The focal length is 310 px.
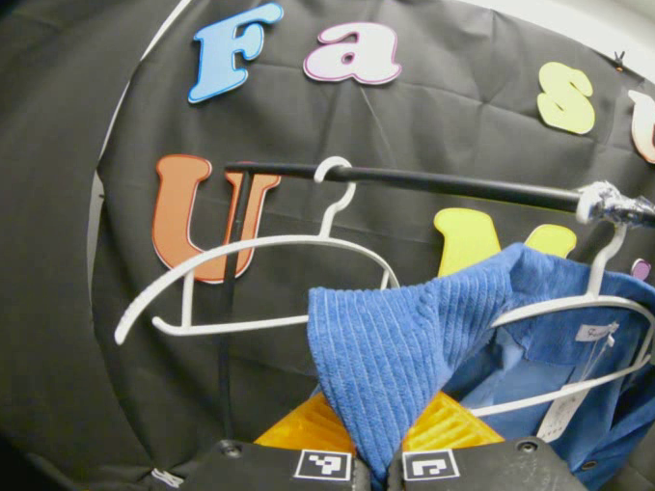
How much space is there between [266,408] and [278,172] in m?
0.59

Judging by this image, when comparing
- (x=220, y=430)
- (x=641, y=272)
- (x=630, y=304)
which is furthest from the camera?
(x=220, y=430)

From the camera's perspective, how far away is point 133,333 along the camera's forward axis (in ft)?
2.18

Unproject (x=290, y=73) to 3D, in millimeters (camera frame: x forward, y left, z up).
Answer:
(580, 98, 424)

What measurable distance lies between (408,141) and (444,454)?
0.60 m

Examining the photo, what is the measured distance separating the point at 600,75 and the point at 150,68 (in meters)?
1.25

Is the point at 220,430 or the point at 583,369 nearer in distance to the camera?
the point at 583,369

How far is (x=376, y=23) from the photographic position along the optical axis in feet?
1.83

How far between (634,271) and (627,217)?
64.8cm

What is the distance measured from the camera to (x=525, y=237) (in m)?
0.54

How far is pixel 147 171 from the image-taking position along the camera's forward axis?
0.63m

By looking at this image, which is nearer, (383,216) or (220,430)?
(383,216)

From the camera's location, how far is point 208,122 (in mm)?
610

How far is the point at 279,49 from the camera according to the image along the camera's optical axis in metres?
0.58

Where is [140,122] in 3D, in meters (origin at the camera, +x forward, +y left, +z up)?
(0.616, 0.492, 0.337)

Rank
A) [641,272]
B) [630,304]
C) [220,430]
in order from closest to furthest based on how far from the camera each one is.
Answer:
[630,304] < [641,272] < [220,430]

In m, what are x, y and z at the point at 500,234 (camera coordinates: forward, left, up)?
(0.542, -0.340, 0.022)

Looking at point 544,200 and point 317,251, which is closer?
point 544,200

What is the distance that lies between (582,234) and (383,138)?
20.59 inches

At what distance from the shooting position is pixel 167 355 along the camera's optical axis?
2.157ft

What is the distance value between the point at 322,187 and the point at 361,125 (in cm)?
16.4

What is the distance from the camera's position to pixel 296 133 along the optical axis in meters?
0.59

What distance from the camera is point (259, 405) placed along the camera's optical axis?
61.3 centimetres
